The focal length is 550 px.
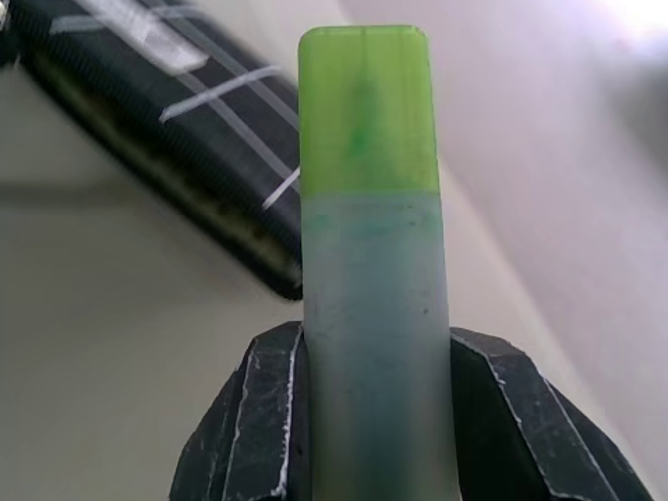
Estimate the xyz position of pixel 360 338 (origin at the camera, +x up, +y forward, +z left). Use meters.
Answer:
(-0.013, 0.083, -0.004)

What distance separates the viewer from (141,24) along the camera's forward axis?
19.6cm

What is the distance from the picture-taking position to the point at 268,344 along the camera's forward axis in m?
0.08

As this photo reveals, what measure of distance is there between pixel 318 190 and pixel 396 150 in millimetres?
14

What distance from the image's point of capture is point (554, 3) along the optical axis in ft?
1.27

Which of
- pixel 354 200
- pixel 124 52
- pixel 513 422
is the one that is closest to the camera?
pixel 513 422

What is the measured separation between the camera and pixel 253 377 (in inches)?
2.86

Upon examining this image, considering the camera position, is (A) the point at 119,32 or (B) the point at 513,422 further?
(A) the point at 119,32

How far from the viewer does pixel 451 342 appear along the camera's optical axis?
0.09 meters

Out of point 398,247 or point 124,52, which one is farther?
point 124,52

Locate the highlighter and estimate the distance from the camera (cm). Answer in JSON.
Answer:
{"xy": [373, 268], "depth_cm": 8.5}

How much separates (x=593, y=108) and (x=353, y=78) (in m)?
0.32

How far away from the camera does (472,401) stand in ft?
0.26

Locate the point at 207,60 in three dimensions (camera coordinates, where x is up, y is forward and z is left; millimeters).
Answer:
(69, 203, 46)

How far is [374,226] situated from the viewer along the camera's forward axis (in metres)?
0.09

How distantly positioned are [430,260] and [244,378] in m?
0.04

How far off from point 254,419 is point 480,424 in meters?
0.03

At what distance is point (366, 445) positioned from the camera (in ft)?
0.26
